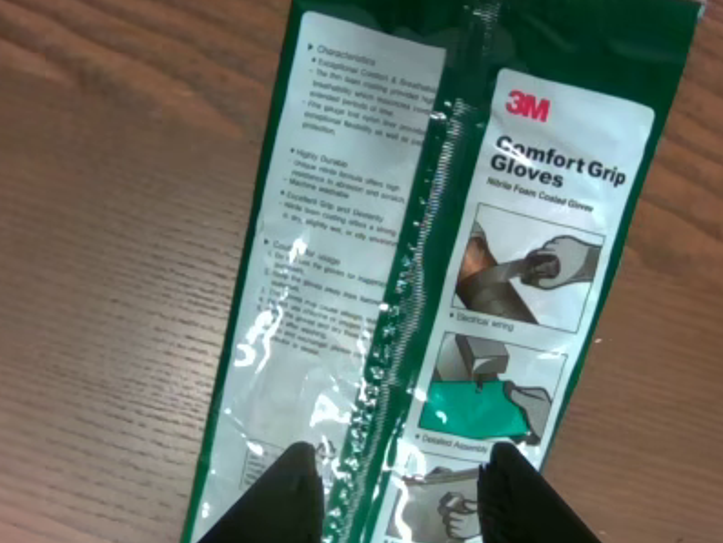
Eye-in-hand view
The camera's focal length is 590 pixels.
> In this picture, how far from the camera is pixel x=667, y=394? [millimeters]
244 millimeters
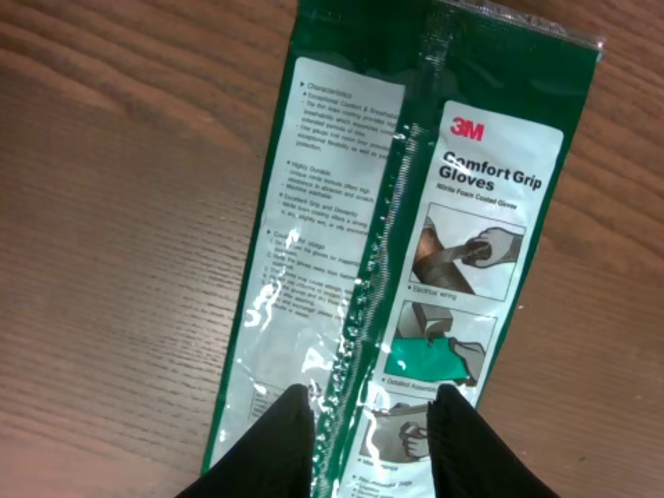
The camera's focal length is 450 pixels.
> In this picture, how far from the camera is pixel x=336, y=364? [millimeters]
222 millimeters
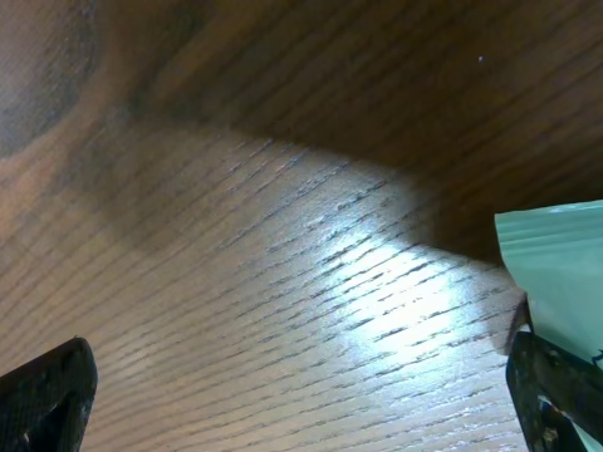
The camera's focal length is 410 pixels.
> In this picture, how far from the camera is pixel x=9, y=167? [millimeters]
114 millimeters
